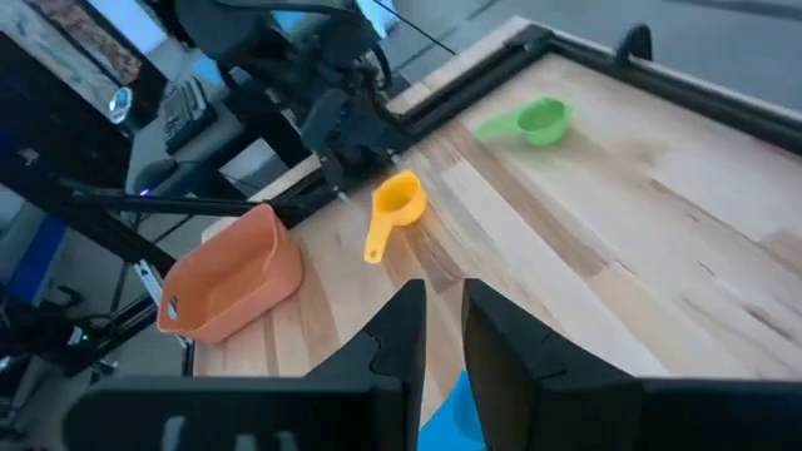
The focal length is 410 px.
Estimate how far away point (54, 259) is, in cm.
238.4
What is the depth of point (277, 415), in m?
0.035
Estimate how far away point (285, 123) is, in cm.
102.3
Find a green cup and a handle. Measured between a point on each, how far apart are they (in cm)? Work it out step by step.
Green cup: pixel (539, 120), depth ~ 54.7 cm
Handle: pixel (380, 223), depth ~ 54.5 cm
Offset in the image plane ~ 25.6 cm
Depth offset = 54.7 - 54.5 = 0.2 cm
Distance = sqrt(offset in the image plane**2 + depth offset**2) = sqrt(25.6**2 + 0.2**2) = 25.6 cm
